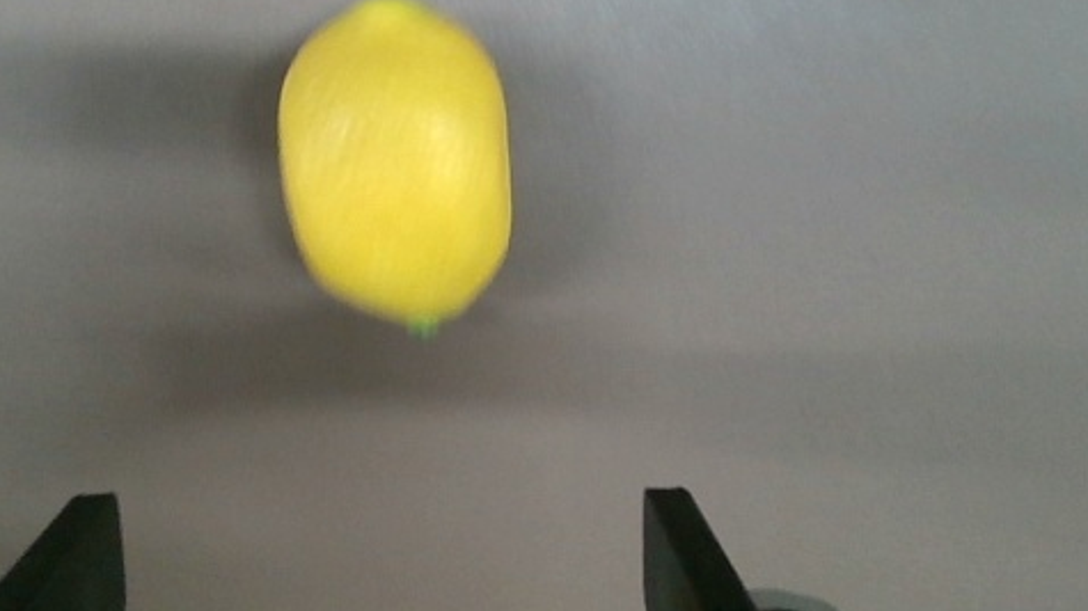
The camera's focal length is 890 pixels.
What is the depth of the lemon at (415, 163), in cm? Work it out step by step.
Physical size: about 5.6 cm
Opposite edges: (280, 163), (511, 163)
Size in the image = 511 - 280 = 231 px
Distance = focal length * physical size / size in the image = 890 * 5.6 / 231 = 21.6 cm
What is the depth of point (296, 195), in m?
0.217
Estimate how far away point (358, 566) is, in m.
0.286
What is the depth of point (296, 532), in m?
0.285
